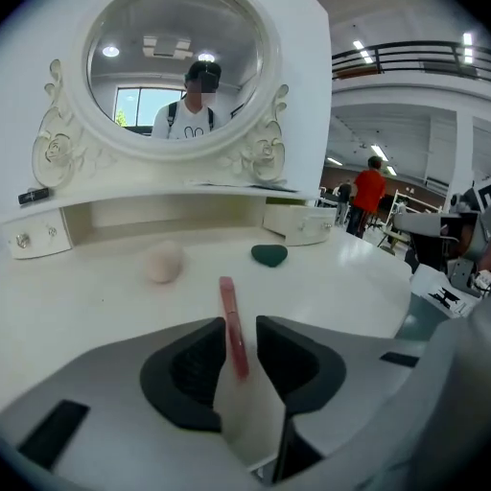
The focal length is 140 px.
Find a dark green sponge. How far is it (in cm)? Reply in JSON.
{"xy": [270, 254], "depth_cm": 21.7}
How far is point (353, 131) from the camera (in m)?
2.56
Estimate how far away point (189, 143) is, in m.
0.27
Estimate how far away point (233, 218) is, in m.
0.39
